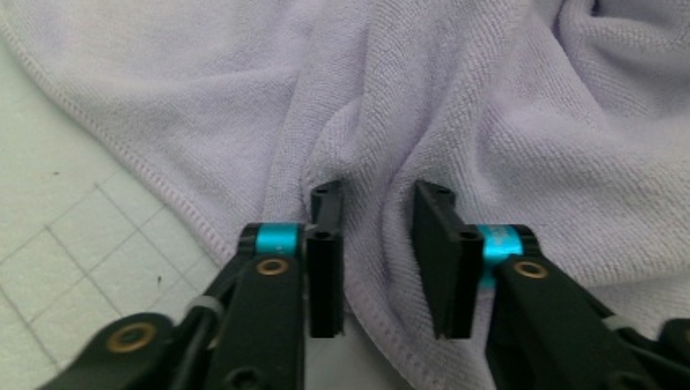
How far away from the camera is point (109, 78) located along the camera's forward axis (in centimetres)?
13.9

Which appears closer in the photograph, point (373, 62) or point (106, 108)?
point (373, 62)

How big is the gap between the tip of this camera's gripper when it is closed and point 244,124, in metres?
0.054

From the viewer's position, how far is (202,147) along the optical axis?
124mm

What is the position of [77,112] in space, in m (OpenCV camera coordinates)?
(-0.102, -0.031, 0.133)

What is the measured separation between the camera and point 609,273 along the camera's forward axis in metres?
0.088

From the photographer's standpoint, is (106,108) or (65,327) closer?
(65,327)

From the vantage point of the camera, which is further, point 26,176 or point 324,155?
point 26,176

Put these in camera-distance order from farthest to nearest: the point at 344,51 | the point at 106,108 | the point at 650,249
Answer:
the point at 106,108 → the point at 344,51 → the point at 650,249

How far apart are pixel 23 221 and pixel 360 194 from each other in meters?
0.115

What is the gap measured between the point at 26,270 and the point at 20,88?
79mm

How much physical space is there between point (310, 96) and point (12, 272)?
0.360ft

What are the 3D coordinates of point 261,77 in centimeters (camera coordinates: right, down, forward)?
(-2.9, -4.1, 12.2)

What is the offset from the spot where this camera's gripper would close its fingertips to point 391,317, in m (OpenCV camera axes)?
(0.002, 0.024, -0.023)

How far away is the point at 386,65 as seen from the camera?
99mm

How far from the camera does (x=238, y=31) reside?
14.8 centimetres

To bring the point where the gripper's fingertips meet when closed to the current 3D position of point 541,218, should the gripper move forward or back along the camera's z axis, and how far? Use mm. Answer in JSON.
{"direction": "back", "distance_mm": 18}

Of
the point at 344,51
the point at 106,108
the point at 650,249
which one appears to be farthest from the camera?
the point at 106,108

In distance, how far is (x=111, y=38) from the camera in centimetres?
15.3

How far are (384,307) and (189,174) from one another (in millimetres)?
82

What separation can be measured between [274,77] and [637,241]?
0.116 meters

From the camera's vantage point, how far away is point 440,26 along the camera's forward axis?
0.103 meters

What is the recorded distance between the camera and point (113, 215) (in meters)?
0.120

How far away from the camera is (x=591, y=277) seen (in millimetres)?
88

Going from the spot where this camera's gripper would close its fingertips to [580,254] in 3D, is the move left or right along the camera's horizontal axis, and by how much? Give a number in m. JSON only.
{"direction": "right", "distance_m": 0.051}

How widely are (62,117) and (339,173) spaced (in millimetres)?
118

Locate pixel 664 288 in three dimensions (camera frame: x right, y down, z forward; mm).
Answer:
(85, 25, 93)
